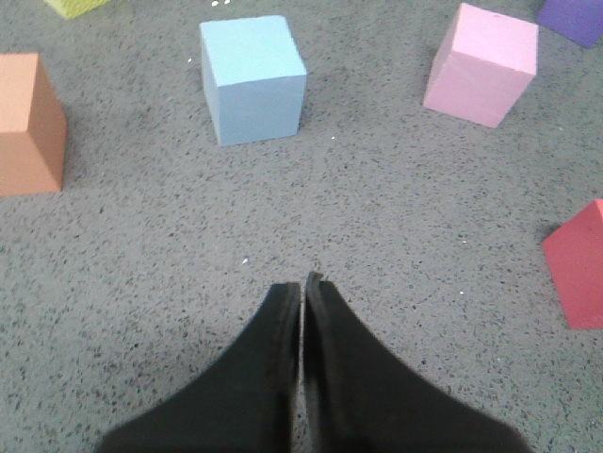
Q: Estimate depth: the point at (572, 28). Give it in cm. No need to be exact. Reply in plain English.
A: Roughly 45 cm from the viewpoint.
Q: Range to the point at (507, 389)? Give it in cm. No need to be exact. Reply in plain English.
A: 27 cm from the camera.
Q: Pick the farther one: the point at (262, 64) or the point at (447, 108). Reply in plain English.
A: The point at (447, 108) lies farther out.
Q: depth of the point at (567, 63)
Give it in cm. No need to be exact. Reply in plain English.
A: Somewhere near 44 cm.
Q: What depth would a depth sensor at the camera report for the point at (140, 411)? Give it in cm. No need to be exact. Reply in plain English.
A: The depth is 25 cm.
